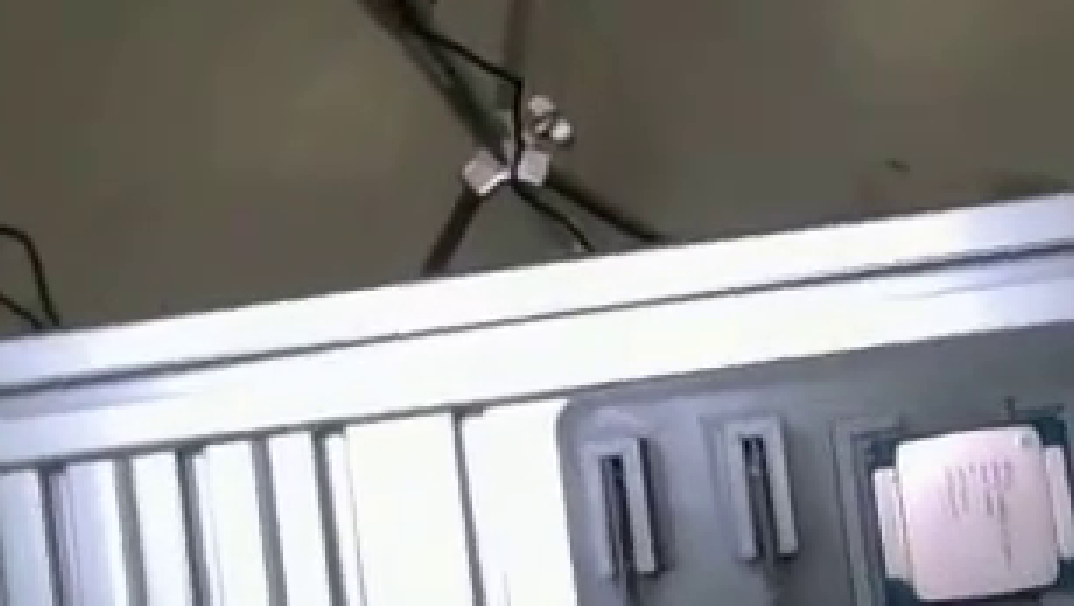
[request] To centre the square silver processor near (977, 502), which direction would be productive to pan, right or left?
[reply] right
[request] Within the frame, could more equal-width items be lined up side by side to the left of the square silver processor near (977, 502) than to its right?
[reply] yes
